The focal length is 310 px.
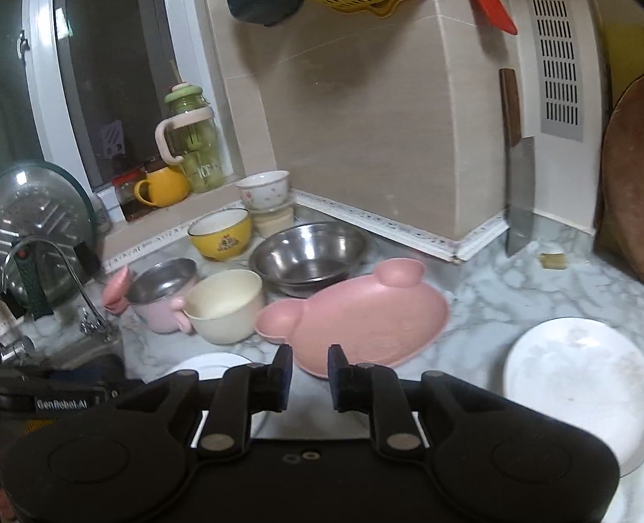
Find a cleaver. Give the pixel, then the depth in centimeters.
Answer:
(520,193), 43.0 centimeters

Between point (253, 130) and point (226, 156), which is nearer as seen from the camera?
point (253, 130)

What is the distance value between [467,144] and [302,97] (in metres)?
0.32

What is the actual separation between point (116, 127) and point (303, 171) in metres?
0.42

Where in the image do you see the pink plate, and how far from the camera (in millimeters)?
[361,320], 393 millimeters

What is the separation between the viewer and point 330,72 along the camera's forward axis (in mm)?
431

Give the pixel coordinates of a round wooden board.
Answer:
[632,180]

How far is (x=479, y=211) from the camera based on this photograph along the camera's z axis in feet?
1.32

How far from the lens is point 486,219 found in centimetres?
42.4

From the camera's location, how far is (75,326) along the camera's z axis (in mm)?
495

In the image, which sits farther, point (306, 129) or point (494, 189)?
point (306, 129)

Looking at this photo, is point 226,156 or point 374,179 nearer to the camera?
point 374,179

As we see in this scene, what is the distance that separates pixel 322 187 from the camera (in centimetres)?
60.1

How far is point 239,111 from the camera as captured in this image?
628 millimetres

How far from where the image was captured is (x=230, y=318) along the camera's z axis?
1.194ft

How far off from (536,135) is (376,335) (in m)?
0.43

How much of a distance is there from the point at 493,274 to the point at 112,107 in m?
0.84

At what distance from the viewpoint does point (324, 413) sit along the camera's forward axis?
0.941 ft

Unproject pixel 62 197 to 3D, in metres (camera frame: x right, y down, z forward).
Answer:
(-0.499, -0.133, 0.453)

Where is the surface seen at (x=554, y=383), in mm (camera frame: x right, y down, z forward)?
(242, 121, 244)
